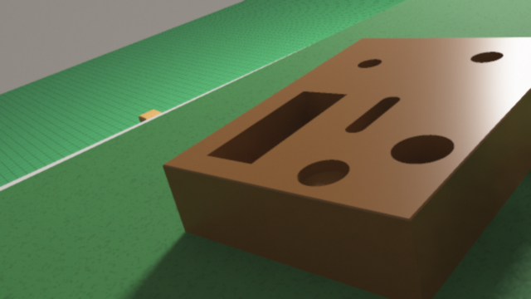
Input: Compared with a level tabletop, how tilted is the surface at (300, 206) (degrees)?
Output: 90
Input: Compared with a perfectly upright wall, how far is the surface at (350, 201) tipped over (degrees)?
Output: 89
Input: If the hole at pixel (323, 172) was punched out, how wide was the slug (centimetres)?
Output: 2
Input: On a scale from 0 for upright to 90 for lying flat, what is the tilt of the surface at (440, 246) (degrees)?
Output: 0
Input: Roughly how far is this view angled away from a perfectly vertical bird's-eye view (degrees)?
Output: 66
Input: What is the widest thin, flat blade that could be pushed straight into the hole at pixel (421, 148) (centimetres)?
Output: 2
